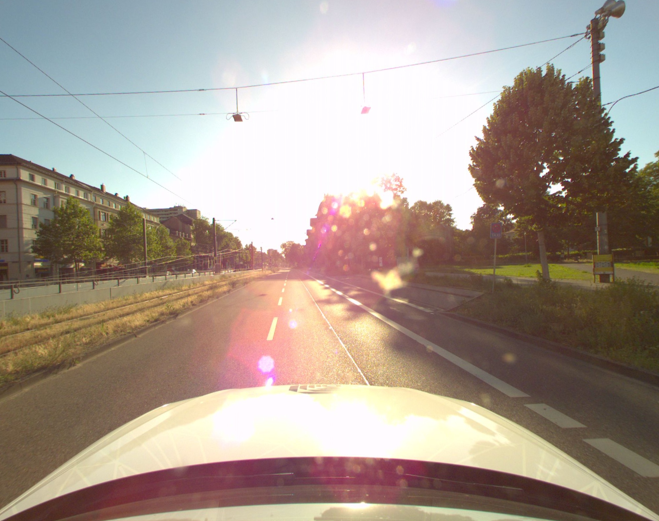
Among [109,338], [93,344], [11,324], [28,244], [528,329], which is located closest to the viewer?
[93,344]

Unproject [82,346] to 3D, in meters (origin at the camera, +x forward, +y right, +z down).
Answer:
(5.31, -4.33, 1.48)

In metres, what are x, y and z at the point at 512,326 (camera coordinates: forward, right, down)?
(7.36, 4.06, 1.46)

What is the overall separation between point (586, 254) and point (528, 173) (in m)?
70.7

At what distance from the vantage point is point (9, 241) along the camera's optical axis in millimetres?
42179

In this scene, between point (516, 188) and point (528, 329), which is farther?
point (516, 188)

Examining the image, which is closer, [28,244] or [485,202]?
[485,202]

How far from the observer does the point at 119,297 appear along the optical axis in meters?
13.7

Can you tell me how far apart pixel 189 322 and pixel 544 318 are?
8776 millimetres

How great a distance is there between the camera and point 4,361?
4488mm

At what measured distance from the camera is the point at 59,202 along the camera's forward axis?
48910 millimetres

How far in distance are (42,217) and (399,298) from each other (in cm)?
5751

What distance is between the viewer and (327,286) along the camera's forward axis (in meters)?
21.6

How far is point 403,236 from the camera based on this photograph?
26207 millimetres

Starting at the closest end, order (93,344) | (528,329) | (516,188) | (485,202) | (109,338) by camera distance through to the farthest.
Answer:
1. (93,344)
2. (109,338)
3. (528,329)
4. (516,188)
5. (485,202)

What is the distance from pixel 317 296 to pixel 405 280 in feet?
32.8

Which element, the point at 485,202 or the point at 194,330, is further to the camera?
the point at 485,202

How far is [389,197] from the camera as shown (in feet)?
189

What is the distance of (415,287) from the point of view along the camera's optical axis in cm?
1899

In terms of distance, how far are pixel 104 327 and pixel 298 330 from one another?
14.0ft

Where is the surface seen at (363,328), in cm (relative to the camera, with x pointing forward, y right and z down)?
(757, 80, 159)

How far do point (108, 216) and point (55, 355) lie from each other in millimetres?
71645

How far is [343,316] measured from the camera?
31.0 feet
